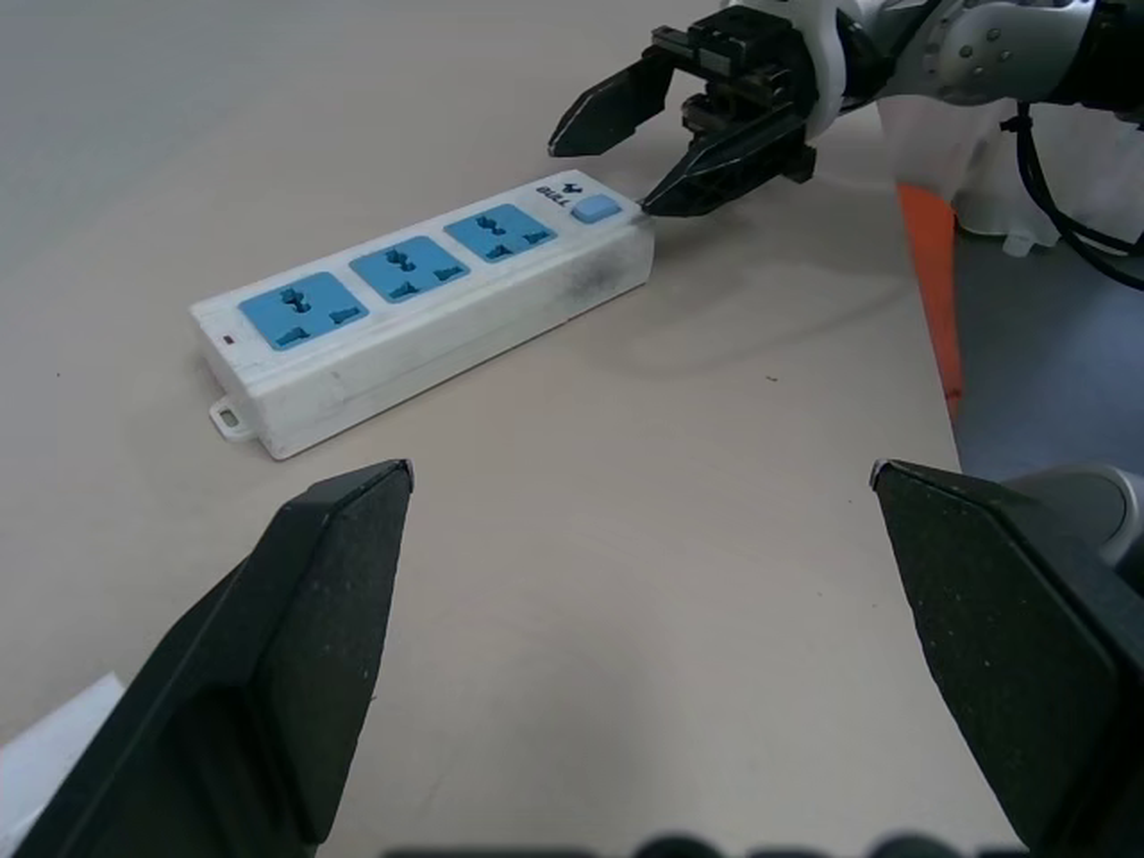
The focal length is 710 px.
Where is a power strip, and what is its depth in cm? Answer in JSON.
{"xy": [331, 340], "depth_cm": 23.0}
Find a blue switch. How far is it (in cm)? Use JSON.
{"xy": [597, 206], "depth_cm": 28.5}
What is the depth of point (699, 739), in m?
0.178
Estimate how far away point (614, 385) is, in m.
0.269
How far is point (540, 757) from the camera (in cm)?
17.3
